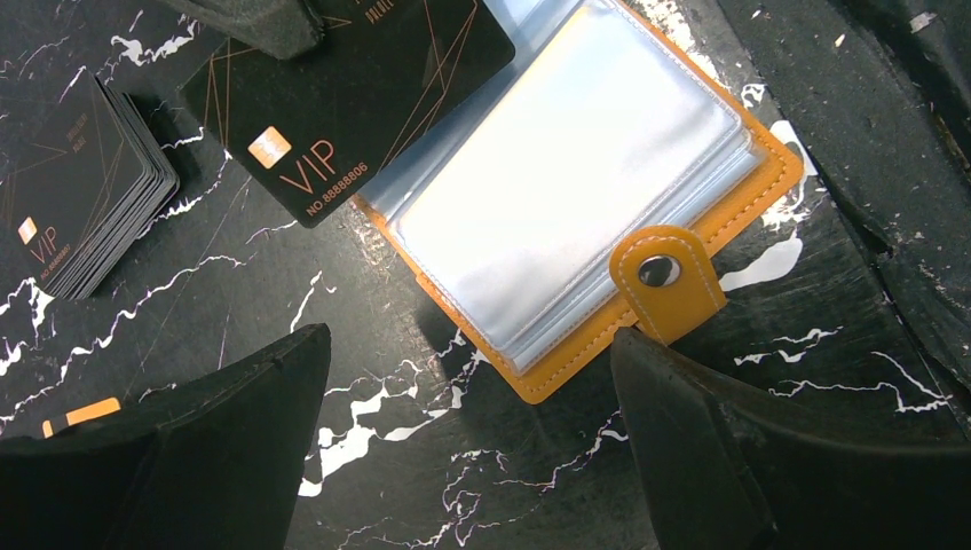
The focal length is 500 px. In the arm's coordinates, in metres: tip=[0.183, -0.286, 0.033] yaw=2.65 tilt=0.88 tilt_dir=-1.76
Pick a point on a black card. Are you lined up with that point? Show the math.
Black card: pixel (315, 117)
Where the gripper would land, going straight down: (477, 334)
Gap right in the image ~ -0.041 m
Gap up in the image ~ 0.066 m
Image right, in the arm's axes = (cos(yaw), sin(yaw)) = (cos(2.65), sin(2.65)) = (-0.882, 0.472)
Image up, in the arm's axes = (-sin(yaw), cos(yaw)) = (-0.472, -0.882)
Move = gap right * image right + gap up * image up = -0.041 * (-0.882, 0.472) + 0.066 * (-0.472, -0.882) = (0.005, -0.078) m
New position = tip + move = (0.183, -0.286) + (0.005, -0.078) = (0.188, -0.364) m
Distance to move = sqrt(0.005**2 + (-0.078)**2) = 0.078 m
Lined up (within 0.02 m)? 0.078 >= 0.02, so no
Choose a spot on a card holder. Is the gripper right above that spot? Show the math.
Card holder: pixel (615, 154)
Where the gripper would land, going straight down: (477, 334)
Gap right in the image ~ 0.041 m
Gap up in the image ~ 0.054 m
Image right, in the arm's axes = (cos(yaw), sin(yaw)) = (cos(2.65), sin(2.65)) = (-0.882, 0.472)
Image up, in the arm's axes = (-sin(yaw), cos(yaw)) = (-0.472, -0.882)
Move = gap right * image right + gap up * image up = 0.041 * (-0.882, 0.472) + 0.054 * (-0.472, -0.882) = (-0.062, -0.028) m
New position = tip + move = (0.183, -0.286) + (-0.062, -0.028) = (0.121, -0.314) m
Distance to move = sqrt((-0.062)**2 + (-0.028)**2) = 0.068 m
Lined up (within 0.02 m)? 0.068 >= 0.02, so no
